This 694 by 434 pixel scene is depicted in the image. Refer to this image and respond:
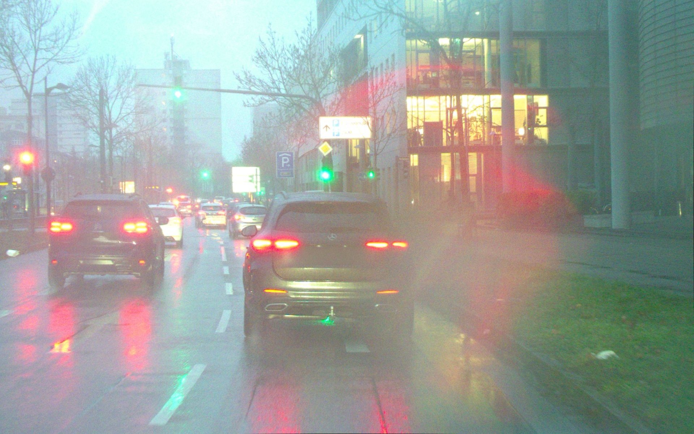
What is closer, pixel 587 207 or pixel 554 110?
pixel 587 207

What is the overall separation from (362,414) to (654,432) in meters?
5.18

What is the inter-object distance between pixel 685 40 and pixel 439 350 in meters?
31.1

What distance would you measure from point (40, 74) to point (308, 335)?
37954mm

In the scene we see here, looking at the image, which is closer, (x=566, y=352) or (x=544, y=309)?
(x=566, y=352)

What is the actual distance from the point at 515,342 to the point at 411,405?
50.9 inches

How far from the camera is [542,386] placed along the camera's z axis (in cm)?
1053

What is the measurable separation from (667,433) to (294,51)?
39.7 metres

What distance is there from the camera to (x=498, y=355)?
12.4 meters

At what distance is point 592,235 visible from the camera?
4258 cm

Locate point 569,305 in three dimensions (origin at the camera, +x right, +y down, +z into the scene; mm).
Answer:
(2717, 1114, 14993)

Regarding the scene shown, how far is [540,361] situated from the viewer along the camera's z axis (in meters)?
11.2

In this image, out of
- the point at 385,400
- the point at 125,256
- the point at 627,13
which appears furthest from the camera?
the point at 627,13

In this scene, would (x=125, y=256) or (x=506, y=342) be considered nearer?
(x=506, y=342)

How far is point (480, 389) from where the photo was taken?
12.3 m

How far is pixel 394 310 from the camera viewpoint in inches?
494

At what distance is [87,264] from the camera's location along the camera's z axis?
20791mm

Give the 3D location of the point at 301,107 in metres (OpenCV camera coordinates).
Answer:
(-1.63, -3.93, 46.51)

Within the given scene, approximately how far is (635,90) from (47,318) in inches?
1029

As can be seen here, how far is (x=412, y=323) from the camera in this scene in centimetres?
1250

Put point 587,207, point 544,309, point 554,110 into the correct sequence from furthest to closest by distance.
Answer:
point 554,110 → point 587,207 → point 544,309

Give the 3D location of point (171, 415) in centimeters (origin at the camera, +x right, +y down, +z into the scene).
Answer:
(-128, 148, 915)

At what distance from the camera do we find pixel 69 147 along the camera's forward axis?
814 inches
